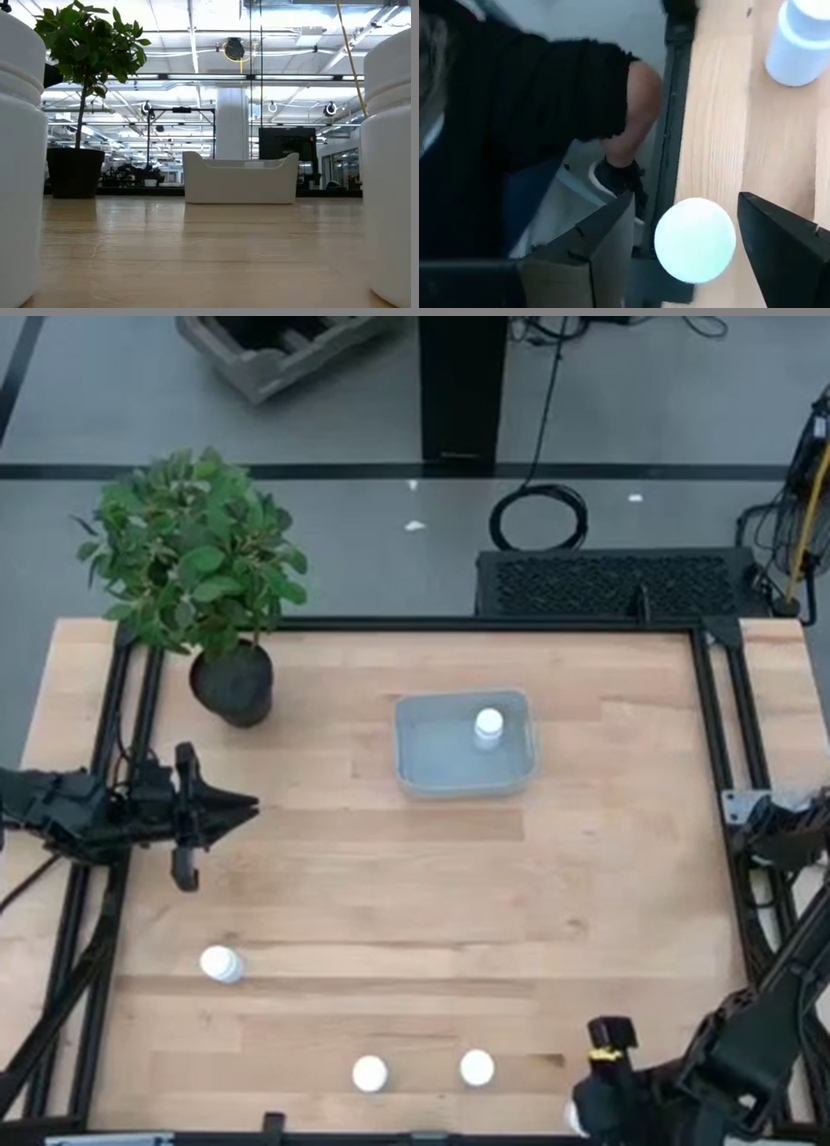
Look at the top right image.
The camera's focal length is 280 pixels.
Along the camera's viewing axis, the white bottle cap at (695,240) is 0.116m out.
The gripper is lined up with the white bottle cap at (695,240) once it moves 0.005m to the right and 0.018m down.
